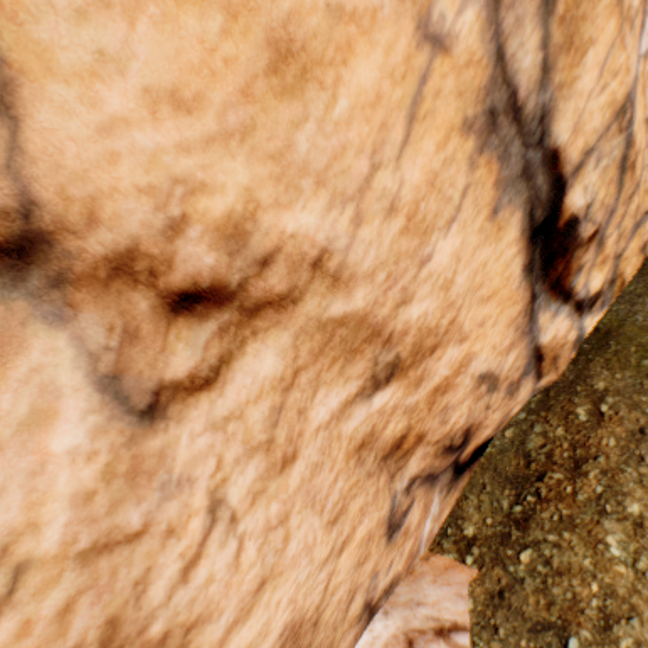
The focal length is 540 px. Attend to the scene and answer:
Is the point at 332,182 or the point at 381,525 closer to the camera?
the point at 332,182

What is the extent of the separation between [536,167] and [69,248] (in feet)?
16.5

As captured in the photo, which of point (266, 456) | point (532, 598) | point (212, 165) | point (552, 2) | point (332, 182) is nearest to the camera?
point (212, 165)

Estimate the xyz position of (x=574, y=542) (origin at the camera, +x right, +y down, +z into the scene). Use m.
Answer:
(3.50, 3.04, 7.72)

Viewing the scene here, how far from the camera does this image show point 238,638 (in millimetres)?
4661

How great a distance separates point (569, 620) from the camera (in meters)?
7.18

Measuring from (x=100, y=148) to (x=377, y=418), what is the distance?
13.0ft

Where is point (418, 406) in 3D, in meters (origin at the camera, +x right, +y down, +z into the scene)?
(1.07, 0.93, 6.22)

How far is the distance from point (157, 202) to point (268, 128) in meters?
0.82

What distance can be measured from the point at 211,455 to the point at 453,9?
366 cm

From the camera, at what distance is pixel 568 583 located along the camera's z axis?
7438 millimetres

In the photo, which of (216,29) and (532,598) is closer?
(216,29)

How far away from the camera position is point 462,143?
4667mm

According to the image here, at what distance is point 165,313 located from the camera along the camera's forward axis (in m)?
3.13

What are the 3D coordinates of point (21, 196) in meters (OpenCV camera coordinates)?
(-1.33, -0.56, 2.32)

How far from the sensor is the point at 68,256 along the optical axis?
2.56 metres

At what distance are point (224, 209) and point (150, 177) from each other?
52 centimetres

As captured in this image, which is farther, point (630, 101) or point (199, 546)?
point (630, 101)

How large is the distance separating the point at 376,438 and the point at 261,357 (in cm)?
233

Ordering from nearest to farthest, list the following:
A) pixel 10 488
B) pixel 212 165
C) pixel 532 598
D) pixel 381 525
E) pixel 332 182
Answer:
pixel 10 488, pixel 212 165, pixel 332 182, pixel 381 525, pixel 532 598

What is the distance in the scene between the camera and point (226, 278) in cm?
342

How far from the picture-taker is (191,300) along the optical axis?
3.26m

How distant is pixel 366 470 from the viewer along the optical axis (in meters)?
5.85
